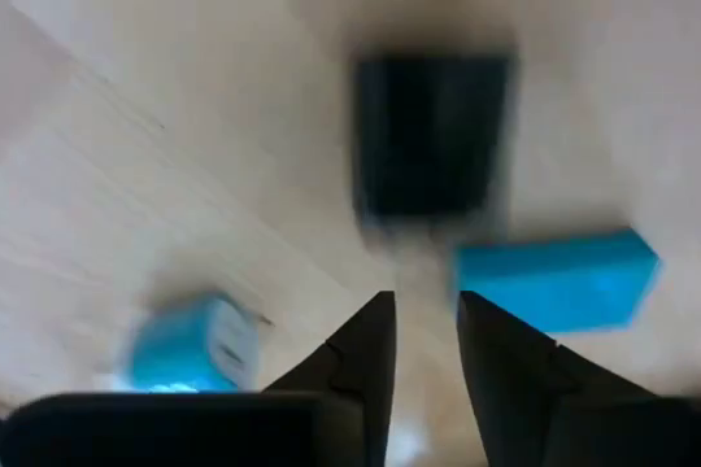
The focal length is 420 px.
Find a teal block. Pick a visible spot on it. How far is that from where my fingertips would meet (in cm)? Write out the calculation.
Where the fingertips would meet: pixel (428, 308), depth ≈ 10.9 cm
Teal block: pixel (560, 278), depth ≈ 12.6 cm
Forward = object depth - fingertip depth = 12.6 - 10.9 = 1.7 cm
Right of the fingertips ≈ 4.1 cm
Down from the fingertips ≈ -0.6 cm
Distance = √(forward² + right² + down²) = √(1.7² + 4.1² + (-0.6)²) = 4.5 cm
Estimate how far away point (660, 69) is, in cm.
10.7
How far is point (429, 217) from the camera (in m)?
0.117
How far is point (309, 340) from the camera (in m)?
0.169
